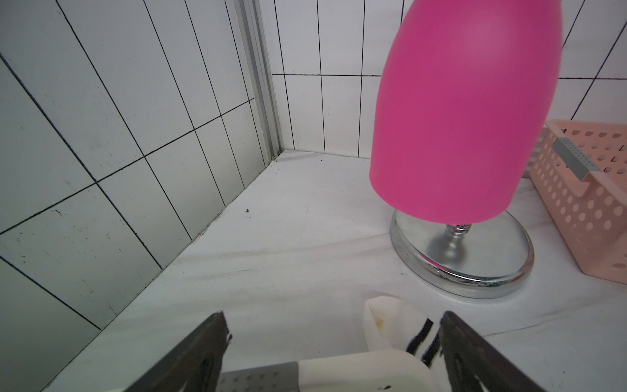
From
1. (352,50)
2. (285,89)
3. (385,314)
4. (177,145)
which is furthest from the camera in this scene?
(285,89)

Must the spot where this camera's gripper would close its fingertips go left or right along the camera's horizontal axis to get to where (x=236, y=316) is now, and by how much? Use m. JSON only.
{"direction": "left", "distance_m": 0.082}

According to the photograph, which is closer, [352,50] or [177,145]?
[177,145]

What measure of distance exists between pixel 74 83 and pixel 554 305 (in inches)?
19.50

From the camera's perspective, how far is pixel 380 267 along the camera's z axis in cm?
23.7

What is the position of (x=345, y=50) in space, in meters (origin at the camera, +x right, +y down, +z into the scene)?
(0.037, -0.233, 0.374)

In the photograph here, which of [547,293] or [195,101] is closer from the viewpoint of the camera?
[547,293]

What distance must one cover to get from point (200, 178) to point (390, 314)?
33.0 cm

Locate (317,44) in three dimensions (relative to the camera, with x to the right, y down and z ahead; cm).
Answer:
(-1.1, -24.9, 38.5)

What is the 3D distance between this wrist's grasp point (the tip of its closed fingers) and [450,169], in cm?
9.0

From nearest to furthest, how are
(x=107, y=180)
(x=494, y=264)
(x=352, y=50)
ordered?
(x=494, y=264) → (x=107, y=180) → (x=352, y=50)

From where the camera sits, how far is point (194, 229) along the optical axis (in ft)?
1.138

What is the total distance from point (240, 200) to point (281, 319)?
0.633ft

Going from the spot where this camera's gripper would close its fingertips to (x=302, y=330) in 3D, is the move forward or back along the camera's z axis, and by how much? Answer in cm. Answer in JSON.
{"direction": "forward", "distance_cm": 9.9}

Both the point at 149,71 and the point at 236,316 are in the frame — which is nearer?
the point at 236,316

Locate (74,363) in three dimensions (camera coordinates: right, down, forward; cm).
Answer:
(-21.0, 13.1, 18.4)

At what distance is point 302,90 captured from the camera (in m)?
0.437

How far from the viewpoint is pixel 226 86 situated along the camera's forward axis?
0.380 meters

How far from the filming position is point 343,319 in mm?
200

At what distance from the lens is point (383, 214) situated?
0.299 m

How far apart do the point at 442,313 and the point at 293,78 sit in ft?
1.398

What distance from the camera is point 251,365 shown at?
176mm

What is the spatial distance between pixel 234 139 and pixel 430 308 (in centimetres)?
39.5

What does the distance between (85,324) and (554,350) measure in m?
0.451

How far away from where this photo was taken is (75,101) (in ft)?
0.716

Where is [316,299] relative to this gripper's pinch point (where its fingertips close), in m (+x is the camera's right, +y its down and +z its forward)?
(-0.007, 0.044, 0.119)

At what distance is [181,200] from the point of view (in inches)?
12.97
